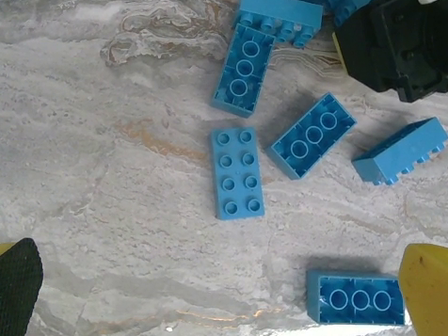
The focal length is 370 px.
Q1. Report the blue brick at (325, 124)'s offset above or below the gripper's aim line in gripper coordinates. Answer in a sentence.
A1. For the arm to point straight at the blue brick at (325, 124), its up/down shift in the gripper's own frame is 4.9cm down.

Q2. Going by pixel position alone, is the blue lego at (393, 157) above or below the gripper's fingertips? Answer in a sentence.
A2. In the image, the blue lego at (393, 157) is above the gripper's fingertips.

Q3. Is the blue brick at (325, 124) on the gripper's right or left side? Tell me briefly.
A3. From what I can see, right.

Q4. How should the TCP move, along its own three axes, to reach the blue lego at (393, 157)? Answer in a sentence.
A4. In the end effector's own frame, reaching the blue lego at (393, 157) takes a move of 12.9cm right, 6.4cm down and 16.3cm forward.

